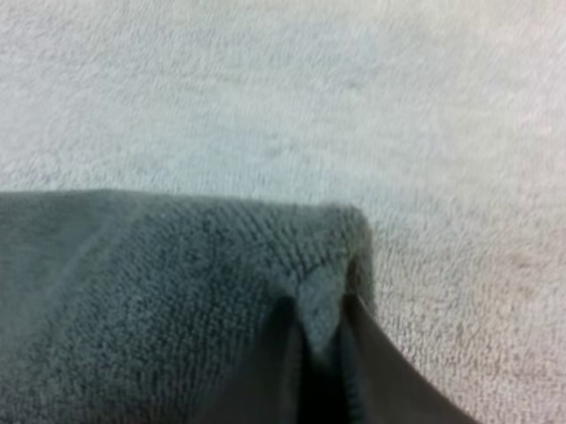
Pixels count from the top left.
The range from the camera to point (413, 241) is 22.4 cm.
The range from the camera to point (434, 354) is 20.7 cm.
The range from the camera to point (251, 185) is 23.7 cm.
